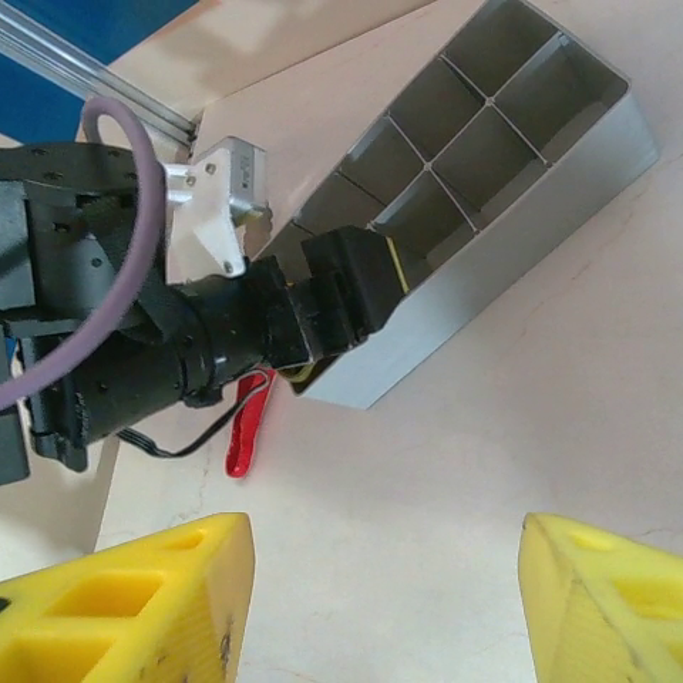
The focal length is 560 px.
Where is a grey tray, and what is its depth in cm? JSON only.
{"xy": [512, 138], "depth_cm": 41.2}
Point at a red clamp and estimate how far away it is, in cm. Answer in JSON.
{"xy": [246, 423], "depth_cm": 55.9}
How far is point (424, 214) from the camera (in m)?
0.439
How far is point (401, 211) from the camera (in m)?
0.429
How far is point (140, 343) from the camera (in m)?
0.237
